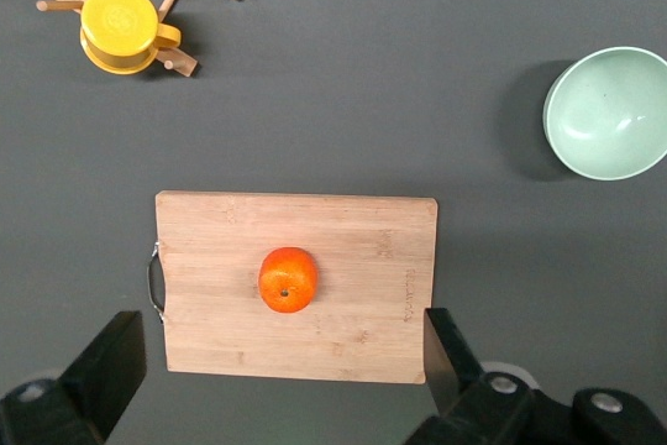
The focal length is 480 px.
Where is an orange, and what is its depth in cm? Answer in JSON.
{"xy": [289, 272], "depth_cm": 52.1}
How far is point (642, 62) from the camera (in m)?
0.48
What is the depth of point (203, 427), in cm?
64.2
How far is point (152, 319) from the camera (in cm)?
61.5
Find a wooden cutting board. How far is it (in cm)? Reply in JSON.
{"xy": [371, 246], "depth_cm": 56.3}
